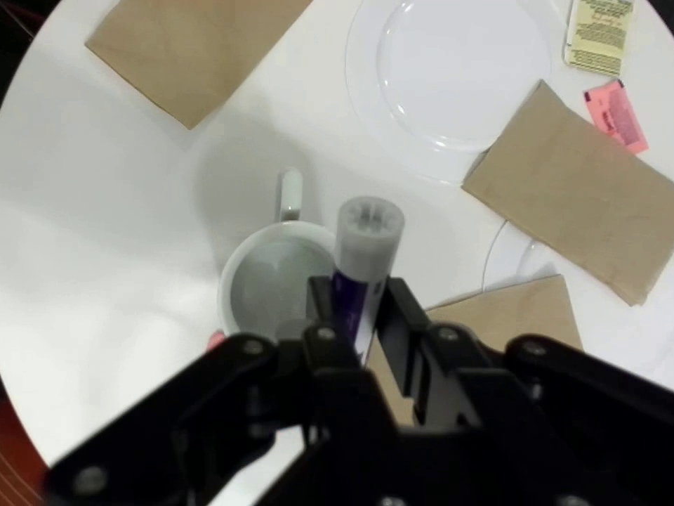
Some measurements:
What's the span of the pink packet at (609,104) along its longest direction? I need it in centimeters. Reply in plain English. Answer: At full length, the pink packet at (609,104) measures close to 6 centimeters.
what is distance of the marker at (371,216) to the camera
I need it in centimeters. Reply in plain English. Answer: Measured from the camera, the marker at (371,216) is 15 centimeters away.
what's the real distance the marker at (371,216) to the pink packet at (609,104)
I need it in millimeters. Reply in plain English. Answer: distance from the marker at (371,216) to the pink packet at (609,104) is roughly 420 millimeters
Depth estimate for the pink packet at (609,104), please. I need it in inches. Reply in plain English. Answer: From where the picture was taken, the pink packet at (609,104) is about 18 inches away.
